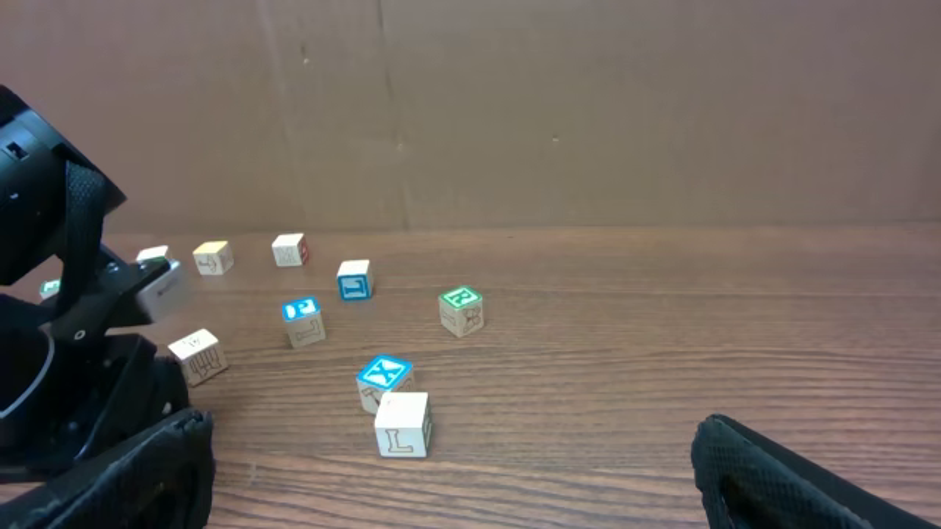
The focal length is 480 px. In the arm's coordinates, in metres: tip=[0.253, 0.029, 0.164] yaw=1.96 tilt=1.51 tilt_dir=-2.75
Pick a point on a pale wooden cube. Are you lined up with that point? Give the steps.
Pale wooden cube: at (403, 418)
Spot straight below the gripper: below the image
Gap right in the image ~ -0.051 m
Gap up in the image ~ 0.150 m
Image right, in the arm's axes = (cos(yaw), sin(yaw)) = (cos(1.96), sin(1.96)) = (-0.379, 0.925)
Image up, in the arm's axes = (-sin(yaw), cos(yaw)) = (-0.925, -0.379)
Move = gap right * image right + gap up * image up = -0.051 * (-0.379, 0.925) + 0.150 * (-0.925, -0.379) = (-0.119, -0.104) m
Goal = tip + move = (0.253, 0.029) + (-0.119, -0.104) = (0.134, -0.075) m
Distance to move = sqrt((-0.119)**2 + (-0.104)**2) = 0.158 m
Lined up (within 0.02 m)? 0.158 >= 0.02, so no
